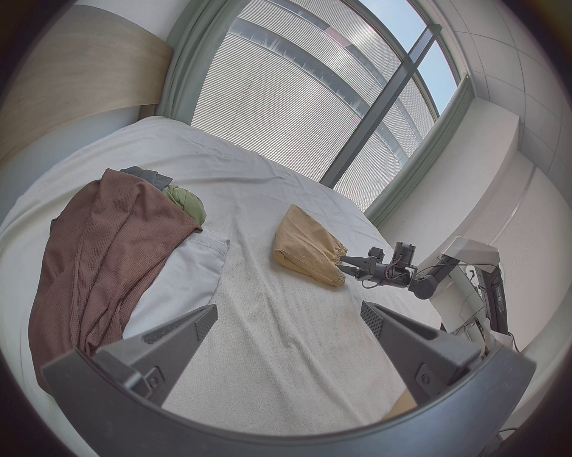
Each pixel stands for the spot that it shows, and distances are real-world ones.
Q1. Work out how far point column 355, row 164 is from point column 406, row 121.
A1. 31.4 in

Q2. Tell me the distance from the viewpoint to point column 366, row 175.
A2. 60.9 in

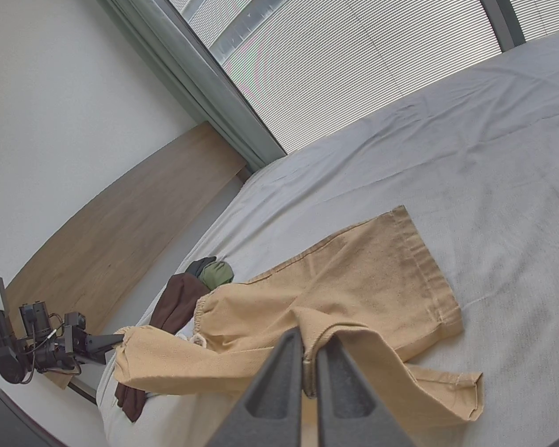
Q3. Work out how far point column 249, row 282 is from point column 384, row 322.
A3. 13.5 in

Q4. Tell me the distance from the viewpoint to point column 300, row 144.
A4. 53.3 in

